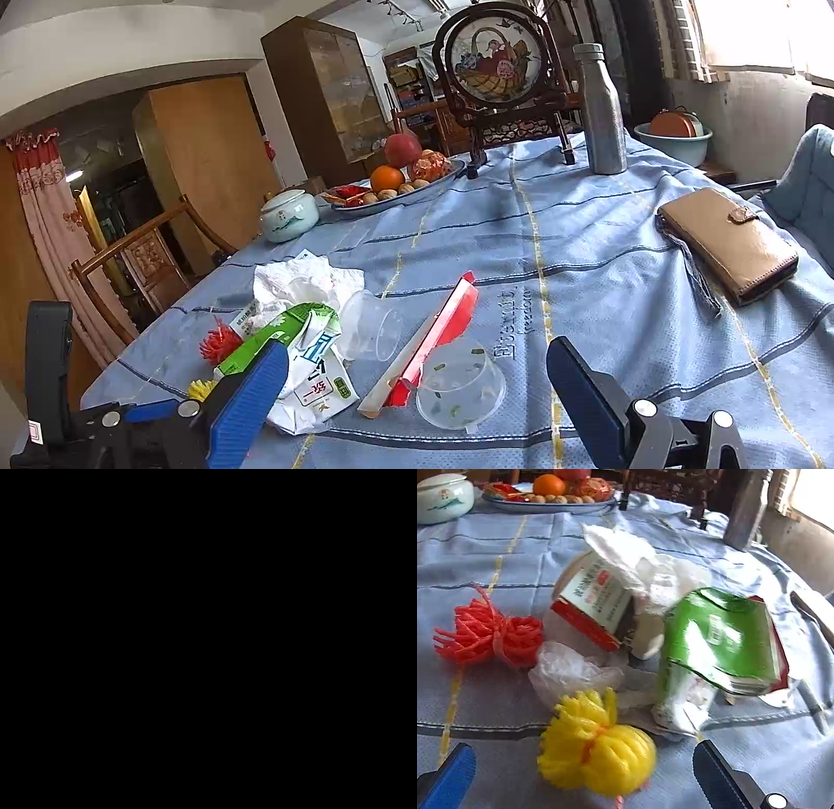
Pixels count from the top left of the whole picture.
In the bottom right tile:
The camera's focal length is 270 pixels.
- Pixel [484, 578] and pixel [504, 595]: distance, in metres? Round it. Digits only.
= 0.04
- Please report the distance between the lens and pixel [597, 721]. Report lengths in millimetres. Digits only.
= 101
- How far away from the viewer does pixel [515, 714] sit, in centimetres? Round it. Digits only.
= 14
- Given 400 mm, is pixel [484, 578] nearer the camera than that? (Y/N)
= Y
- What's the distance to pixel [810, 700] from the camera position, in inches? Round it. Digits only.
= 8
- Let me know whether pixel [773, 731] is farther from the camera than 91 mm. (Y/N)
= Y
